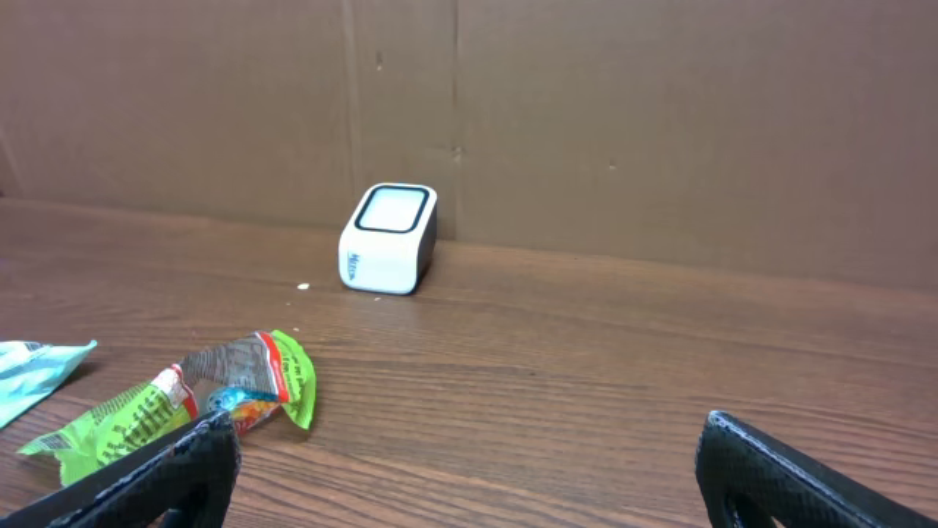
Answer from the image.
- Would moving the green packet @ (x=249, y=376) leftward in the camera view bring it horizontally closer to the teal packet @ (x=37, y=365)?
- yes
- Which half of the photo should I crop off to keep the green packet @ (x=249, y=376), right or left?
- right
